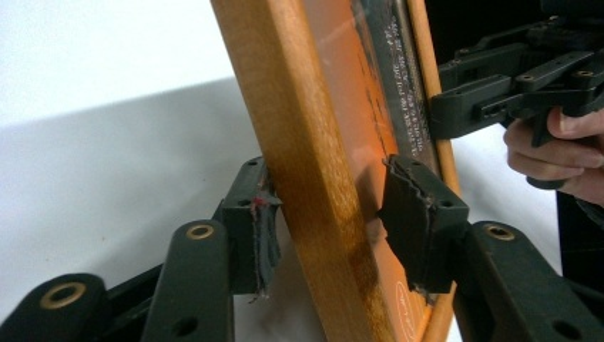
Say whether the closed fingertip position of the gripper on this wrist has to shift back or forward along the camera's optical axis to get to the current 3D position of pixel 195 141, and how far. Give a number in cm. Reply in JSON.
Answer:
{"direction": "forward", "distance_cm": 4.9}

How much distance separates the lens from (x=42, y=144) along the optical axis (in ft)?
0.407

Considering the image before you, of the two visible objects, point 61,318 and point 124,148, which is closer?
point 61,318

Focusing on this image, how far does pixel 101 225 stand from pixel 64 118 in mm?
55

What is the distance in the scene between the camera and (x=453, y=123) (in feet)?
0.504

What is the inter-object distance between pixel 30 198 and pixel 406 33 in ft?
0.573

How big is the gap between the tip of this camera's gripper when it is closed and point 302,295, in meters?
0.056

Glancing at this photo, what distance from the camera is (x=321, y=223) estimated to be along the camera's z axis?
3.21 inches

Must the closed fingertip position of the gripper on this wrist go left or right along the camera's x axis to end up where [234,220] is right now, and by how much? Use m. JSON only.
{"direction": "left", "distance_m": 0.026}

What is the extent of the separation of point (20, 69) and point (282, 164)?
0.143 meters

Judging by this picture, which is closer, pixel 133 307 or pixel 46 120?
pixel 133 307

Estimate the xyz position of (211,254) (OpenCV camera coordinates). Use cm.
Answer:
(-1.8, 1.7, 6.3)

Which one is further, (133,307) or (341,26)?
(341,26)

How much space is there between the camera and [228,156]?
0.550 ft

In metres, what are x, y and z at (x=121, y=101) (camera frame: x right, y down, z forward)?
(-0.091, -0.035, 0.155)

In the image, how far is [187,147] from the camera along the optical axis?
0.518 feet

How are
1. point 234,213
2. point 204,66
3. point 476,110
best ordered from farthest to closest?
point 204,66, point 476,110, point 234,213

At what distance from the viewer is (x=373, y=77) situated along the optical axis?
11.3 cm

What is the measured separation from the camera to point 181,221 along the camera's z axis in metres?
0.133

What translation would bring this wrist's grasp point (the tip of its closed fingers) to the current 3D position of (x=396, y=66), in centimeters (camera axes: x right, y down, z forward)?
(3.2, -5.4, 2.2)

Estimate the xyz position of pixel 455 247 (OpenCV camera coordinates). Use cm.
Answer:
(3.6, 1.8, 7.3)

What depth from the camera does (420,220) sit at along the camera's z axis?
3.02 inches

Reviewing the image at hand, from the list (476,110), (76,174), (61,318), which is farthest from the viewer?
(476,110)

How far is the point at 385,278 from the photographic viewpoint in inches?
3.85

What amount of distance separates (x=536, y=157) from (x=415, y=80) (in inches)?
4.73

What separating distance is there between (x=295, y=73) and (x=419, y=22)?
119 mm

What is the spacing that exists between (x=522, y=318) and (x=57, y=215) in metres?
0.139
